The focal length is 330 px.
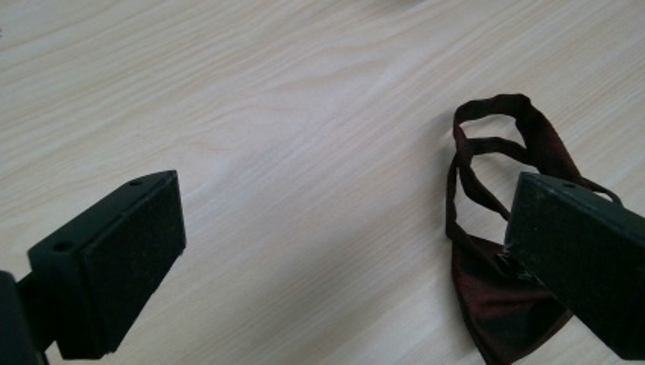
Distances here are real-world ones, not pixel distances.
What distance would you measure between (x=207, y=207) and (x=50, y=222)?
77 millimetres

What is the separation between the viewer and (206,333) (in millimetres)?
150

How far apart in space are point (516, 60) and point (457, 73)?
0.133 ft

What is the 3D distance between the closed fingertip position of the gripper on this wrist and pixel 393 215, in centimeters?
6.6

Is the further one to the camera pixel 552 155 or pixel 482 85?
pixel 482 85

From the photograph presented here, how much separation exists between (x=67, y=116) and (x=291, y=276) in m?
0.152

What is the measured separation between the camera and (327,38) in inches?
8.01

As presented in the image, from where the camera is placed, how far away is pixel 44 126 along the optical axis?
17.9 centimetres

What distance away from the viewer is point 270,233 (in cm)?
16.5

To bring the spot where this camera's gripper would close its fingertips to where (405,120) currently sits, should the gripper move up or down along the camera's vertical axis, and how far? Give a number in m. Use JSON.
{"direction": "up", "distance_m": 0.037}

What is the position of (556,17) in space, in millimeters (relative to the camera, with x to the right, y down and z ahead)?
(153, -109, 215)

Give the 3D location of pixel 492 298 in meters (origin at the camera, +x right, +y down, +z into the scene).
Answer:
(0.076, 0.052, 0.146)

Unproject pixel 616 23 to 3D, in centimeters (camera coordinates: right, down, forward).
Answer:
(19.2, -10.4, 21.5)

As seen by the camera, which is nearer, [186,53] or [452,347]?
[452,347]

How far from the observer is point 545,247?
0.263ft

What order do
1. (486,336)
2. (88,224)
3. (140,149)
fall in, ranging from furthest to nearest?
1. (140,149)
2. (486,336)
3. (88,224)

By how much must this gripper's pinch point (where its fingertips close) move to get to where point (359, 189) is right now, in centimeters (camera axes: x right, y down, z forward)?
(1.0, 0.1, 6.2)

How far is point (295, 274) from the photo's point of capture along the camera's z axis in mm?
159

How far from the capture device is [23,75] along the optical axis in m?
0.189

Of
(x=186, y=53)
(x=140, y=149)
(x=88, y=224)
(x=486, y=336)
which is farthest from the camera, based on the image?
(x=186, y=53)

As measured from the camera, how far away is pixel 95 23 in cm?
20.2

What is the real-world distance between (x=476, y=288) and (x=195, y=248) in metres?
0.133

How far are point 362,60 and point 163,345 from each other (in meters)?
0.184

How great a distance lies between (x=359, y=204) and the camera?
171 millimetres

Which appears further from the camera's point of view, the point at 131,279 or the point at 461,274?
the point at 461,274

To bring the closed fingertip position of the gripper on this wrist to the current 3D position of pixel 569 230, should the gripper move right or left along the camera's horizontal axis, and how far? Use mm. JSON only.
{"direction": "right", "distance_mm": 46}

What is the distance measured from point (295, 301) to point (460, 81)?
0.156 m
